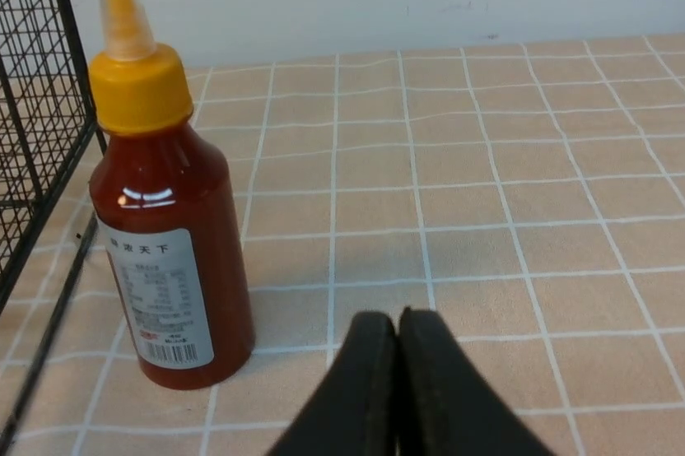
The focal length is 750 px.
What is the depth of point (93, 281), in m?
0.367
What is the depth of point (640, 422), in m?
0.290
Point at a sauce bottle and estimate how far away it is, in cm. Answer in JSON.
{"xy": [170, 226], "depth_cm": 26.5}
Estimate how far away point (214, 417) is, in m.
0.297
